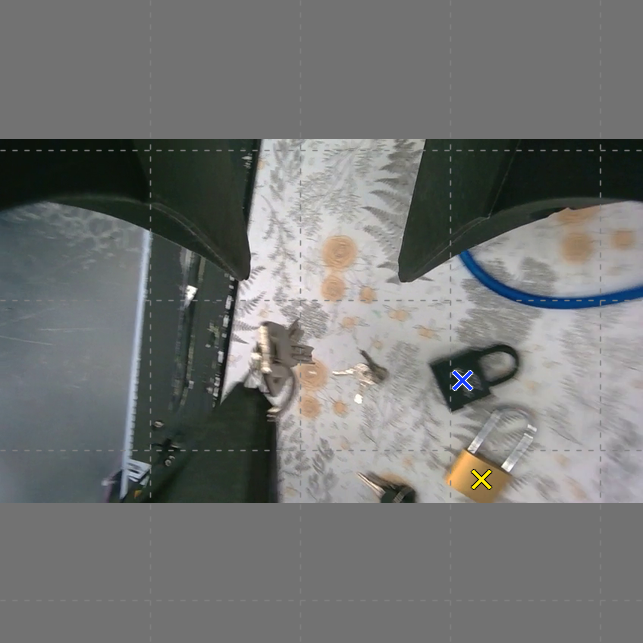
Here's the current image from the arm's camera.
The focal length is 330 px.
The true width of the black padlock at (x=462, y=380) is 5.0 centimetres.
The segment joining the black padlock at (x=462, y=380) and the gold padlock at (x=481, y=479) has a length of 11.9 centimetres.
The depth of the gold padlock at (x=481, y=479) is 35.3 centimetres.
